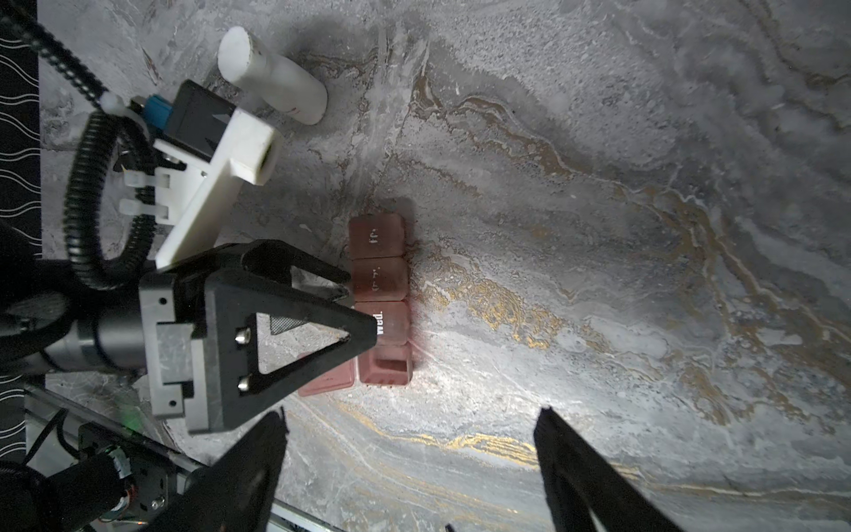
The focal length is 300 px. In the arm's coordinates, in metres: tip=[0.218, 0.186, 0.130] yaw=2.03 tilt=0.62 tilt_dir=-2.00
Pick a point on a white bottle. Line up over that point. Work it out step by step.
White bottle: at (255, 69)
Where the gripper would land: (479, 336)
Offset right in the picture ≈ -0.127 m
Offset up in the picture ≈ 0.163 m
Picture right, in the arm's axes = (cos(yaw), sin(yaw)) = (cos(2.03), sin(2.03)) = (-0.443, 0.896)
Picture up, in the arm's axes = (-sin(yaw), cos(yaw)) = (-0.896, -0.443)
Move = offset right * picture right + offset up * picture up = -0.127 * (-0.443, 0.896) + 0.163 * (-0.896, -0.443) = (-0.090, -0.186) m
Target = tip + move = (0.218, 0.186) + (-0.090, -0.186) = (0.128, 0.000) m
Distance to move = sqrt((-0.090)^2 + (-0.186)^2) = 0.207 m
Lined up before the move (within 0.02 m)? 0.207 >= 0.02, so no
